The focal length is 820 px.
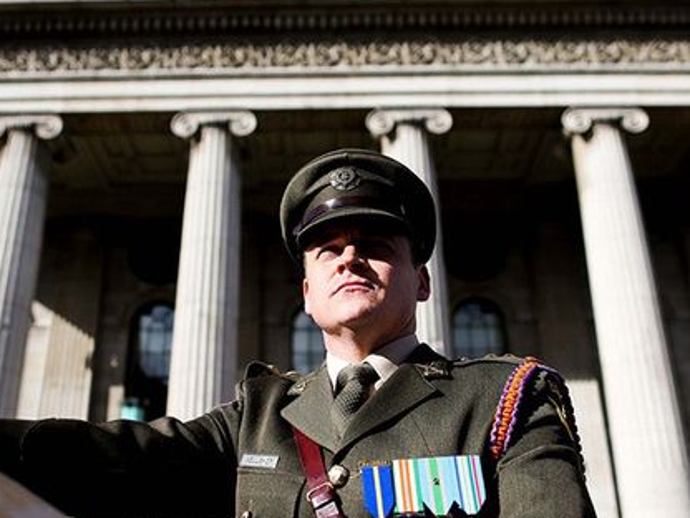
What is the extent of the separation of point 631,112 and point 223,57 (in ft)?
27.6

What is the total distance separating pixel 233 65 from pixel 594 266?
27.2 ft

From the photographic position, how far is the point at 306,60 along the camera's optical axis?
1703 centimetres

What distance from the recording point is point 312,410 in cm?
239

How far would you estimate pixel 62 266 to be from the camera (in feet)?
68.0

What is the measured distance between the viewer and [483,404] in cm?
217

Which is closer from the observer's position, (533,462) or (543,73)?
(533,462)

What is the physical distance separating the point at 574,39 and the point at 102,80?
32.6ft

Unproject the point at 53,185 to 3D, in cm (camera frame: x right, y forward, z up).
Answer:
(-743, 2052, 188)

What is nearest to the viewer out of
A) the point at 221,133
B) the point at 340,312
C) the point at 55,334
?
the point at 340,312

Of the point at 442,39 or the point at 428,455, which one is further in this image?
the point at 442,39

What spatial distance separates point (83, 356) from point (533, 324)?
11137 millimetres

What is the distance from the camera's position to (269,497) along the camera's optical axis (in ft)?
7.42

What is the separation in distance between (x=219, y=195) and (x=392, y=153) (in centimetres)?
351

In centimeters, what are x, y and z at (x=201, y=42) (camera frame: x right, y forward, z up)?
(-305, 1719, 460)

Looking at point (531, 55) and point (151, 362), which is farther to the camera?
point (151, 362)

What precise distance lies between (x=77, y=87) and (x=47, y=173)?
6.19 ft

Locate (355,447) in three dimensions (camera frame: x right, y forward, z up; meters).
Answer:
(0.03, 2.17, -0.50)

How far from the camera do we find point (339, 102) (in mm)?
16637

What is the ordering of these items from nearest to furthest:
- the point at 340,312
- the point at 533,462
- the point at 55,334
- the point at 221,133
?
the point at 533,462 < the point at 340,312 < the point at 221,133 < the point at 55,334

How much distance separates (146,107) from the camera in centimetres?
1658

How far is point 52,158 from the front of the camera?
17142mm

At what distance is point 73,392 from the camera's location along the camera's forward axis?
1934 centimetres
